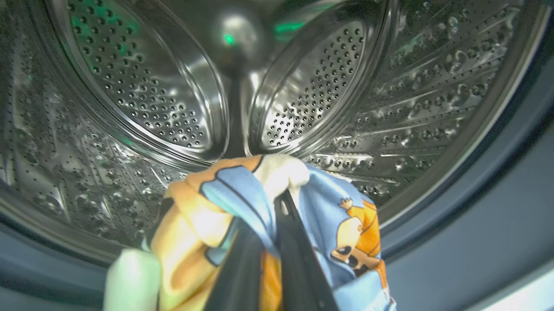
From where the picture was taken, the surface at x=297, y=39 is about 13.1 inches away.
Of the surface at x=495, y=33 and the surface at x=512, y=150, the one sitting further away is the surface at x=495, y=33.
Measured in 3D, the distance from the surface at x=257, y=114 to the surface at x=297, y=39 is 5.6 inches.
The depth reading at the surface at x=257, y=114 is 15.6 inches.
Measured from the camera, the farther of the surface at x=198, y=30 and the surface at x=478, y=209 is the surface at x=198, y=30.
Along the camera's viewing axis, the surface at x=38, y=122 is 9.3 inches out.
